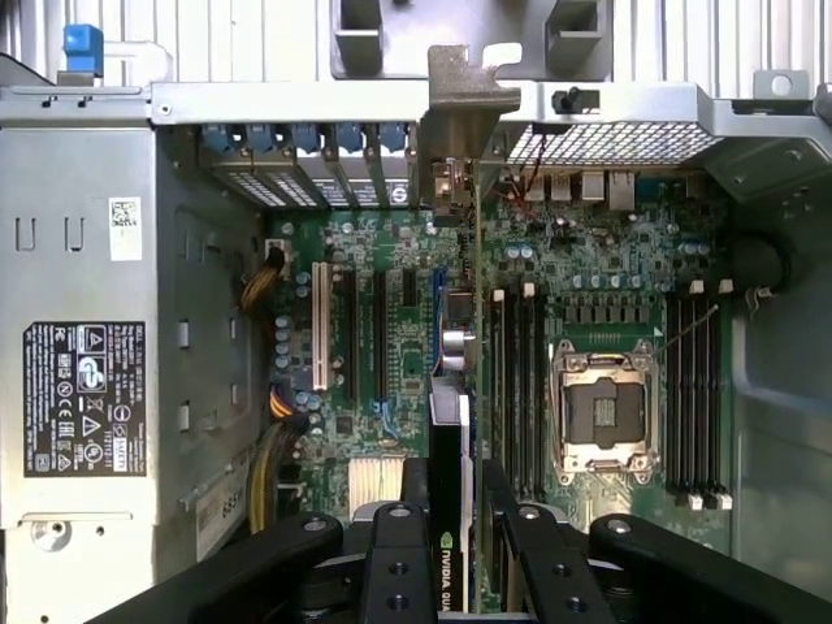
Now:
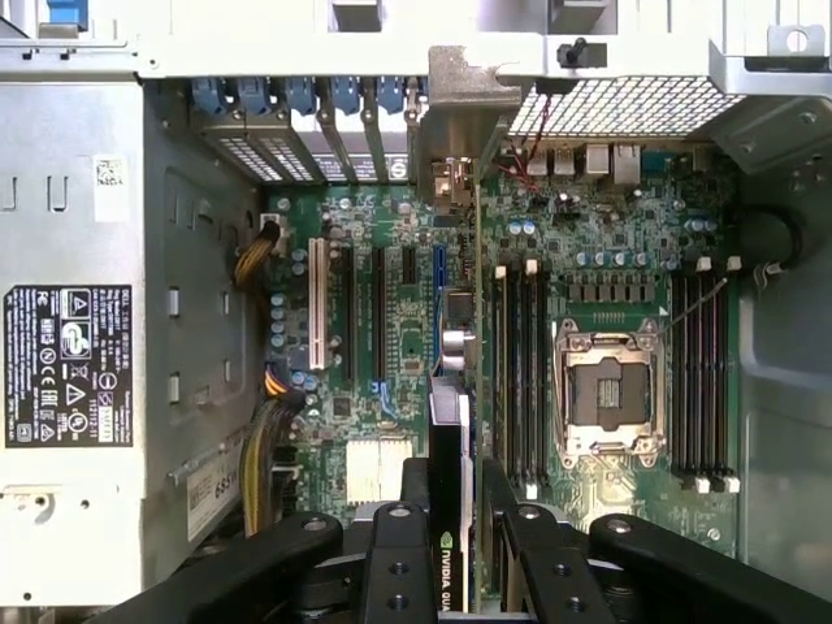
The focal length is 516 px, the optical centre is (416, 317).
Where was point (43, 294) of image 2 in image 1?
[60, 330]
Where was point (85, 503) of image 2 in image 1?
[100, 530]
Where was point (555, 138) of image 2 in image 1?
[552, 166]
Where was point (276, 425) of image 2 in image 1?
[281, 448]
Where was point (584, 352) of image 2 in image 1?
[580, 373]
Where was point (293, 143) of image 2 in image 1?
[298, 176]
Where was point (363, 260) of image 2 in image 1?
[365, 283]
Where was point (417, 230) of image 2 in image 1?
[418, 254]
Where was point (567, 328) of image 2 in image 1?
[564, 348]
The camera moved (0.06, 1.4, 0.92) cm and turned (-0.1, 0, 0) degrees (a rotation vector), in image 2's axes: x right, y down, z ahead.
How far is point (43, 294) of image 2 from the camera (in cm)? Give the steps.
Match in image 1: (60, 330)
Lens distortion: small
Corrected for the turn = (60, 330) rotated by (0.1, 0, 0) degrees = (60, 329)
Disparity in y = 329 - 294 = 35 px
Pixels from centre = 329 - 317 = 12 px
Depth = (focal length * move down - pixels from centre * move ahead) / disparity = (516 * 1.4 - 12 * 0.92) / 35 = (722.4 - 11.04) / 35 = 711.36 / 35 = 20.3 cm
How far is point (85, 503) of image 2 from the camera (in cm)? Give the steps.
Match in image 1: (100, 530)
Lens distortion: small
Corrected for the turn = (100, 530) rotated by (0.1, 0, 0) degrees = (100, 529)
Disparity in y = 529 - 503 = 26 px
Pixels from centre = 529 - 317 = 212 px
Depth = (focal length * move down - pixels from centre * move ahead) / disparity = (516 * 1.4 - 212 * 0.92) / 26 = (722.4 - 195.04) / 26 = 527.36 / 26 = 20.3 cm
